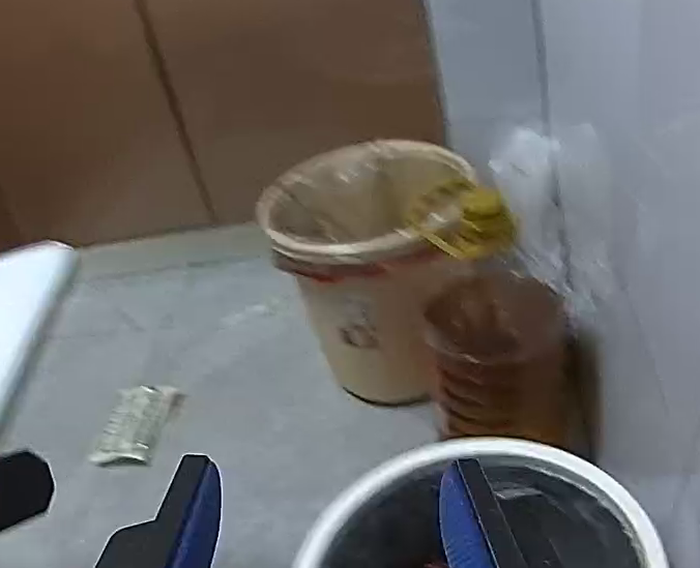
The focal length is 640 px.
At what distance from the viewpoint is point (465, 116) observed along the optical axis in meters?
0.855

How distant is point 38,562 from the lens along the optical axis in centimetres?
74.7

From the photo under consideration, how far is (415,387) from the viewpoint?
2.728ft

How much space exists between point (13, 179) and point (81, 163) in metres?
0.175

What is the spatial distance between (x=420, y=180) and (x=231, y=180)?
420mm

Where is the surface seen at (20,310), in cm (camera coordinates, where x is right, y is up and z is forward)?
(-20.8, -1.5, 36.6)

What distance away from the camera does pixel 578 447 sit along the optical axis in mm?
738

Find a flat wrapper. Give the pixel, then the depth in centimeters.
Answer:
(137, 424), 93.3 centimeters

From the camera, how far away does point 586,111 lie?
57.6 cm

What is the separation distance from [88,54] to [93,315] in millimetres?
519

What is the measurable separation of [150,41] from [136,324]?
523 mm

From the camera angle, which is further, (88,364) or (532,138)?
(88,364)

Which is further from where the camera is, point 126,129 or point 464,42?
point 126,129

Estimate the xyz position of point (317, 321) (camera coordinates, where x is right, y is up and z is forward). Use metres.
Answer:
(-0.042, -0.048, 0.820)

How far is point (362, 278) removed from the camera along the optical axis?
2.339 feet

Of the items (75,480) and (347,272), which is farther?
(75,480)

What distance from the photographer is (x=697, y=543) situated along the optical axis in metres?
0.329

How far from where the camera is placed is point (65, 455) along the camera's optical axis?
91.1 cm
